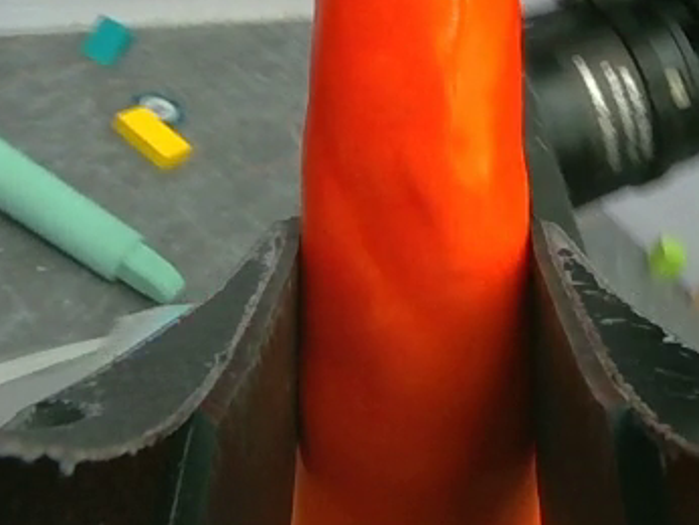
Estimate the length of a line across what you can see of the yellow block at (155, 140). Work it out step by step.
Real size ≈ 5.7 cm
Opposite edges: (122, 111), (180, 162)
Apparent size = √((180 - 122)² + (162 - 111)²) = 77 px
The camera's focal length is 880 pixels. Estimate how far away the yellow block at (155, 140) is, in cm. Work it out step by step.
Depth = focal length · real size / apparent size = 880 · 5.7 / 77 = 65.1 cm
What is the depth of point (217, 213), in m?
0.603
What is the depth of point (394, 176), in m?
0.122
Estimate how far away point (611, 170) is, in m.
0.230
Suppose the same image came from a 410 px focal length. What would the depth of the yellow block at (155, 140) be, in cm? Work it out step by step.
Depth = focal length · real size / apparent size = 410 · 5.7 / 77 = 30.4 cm
